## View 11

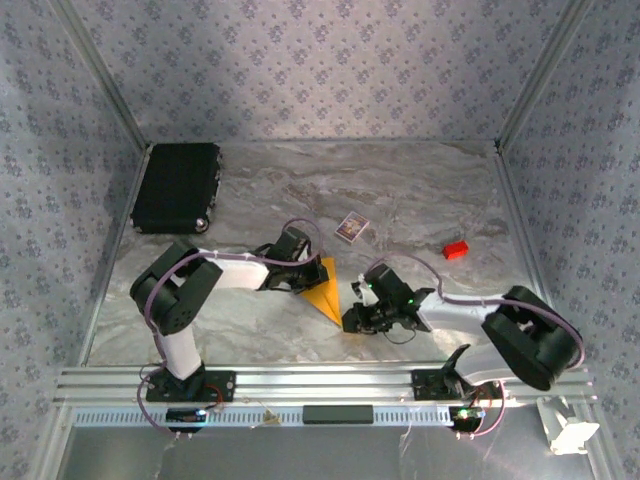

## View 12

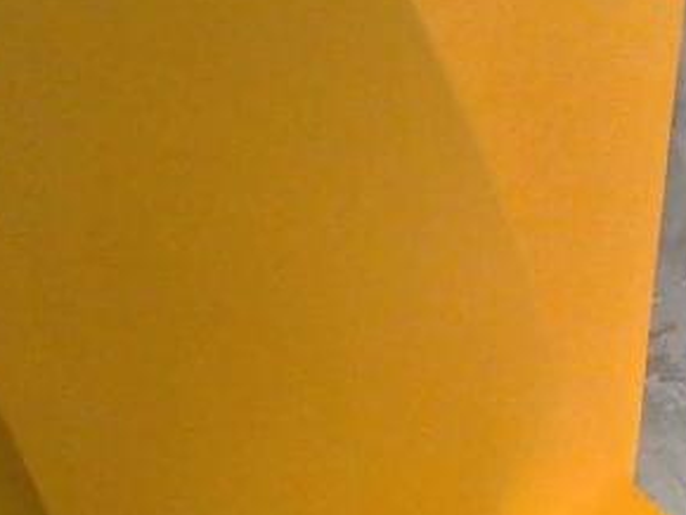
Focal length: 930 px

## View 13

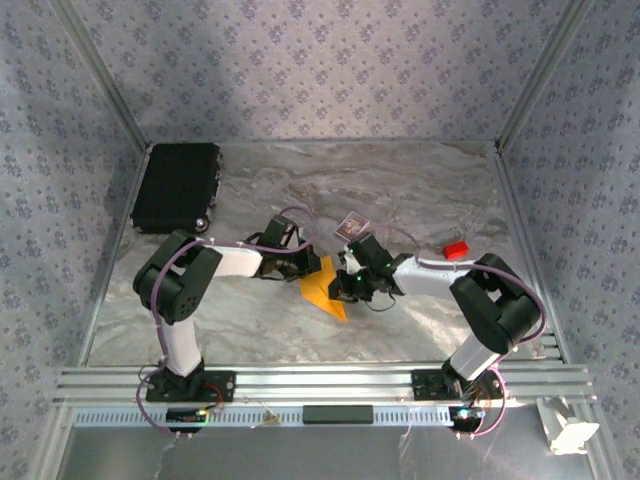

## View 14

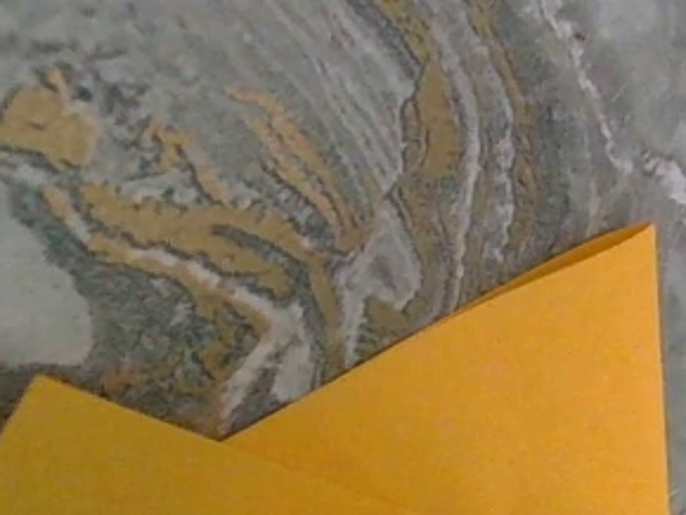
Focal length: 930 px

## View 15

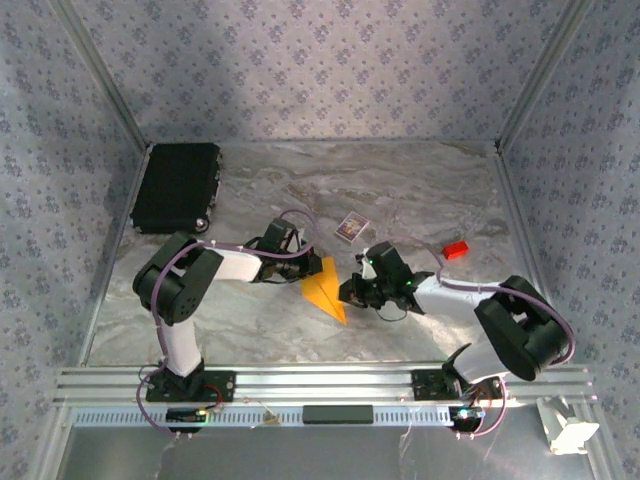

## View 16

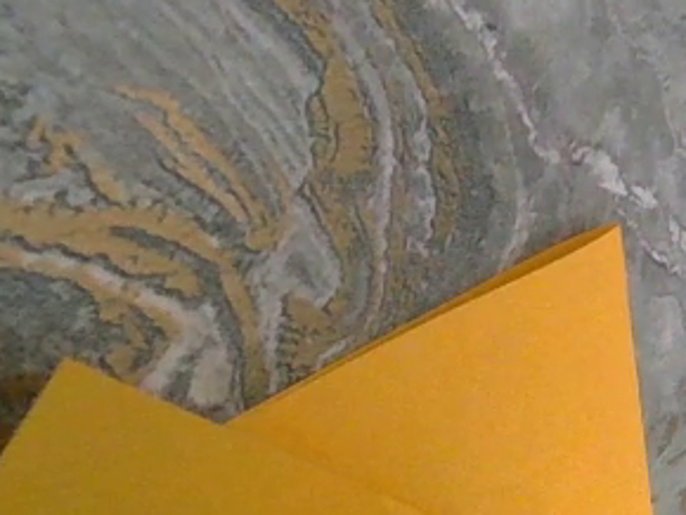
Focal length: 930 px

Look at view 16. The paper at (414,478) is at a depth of 0.083 m.
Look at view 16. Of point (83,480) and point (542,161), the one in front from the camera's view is point (83,480).
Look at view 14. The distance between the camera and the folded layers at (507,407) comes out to 0.086 m.
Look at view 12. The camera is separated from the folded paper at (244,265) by 0.066 m.
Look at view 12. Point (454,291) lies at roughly 0.077 m from the camera.
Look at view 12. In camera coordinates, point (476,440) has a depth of 0.082 m.
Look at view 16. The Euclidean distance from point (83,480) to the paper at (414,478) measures 0.031 m.
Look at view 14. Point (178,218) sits 0.065 m from the camera.
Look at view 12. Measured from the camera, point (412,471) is 0.078 m away.
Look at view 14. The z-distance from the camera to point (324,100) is 0.070 m.
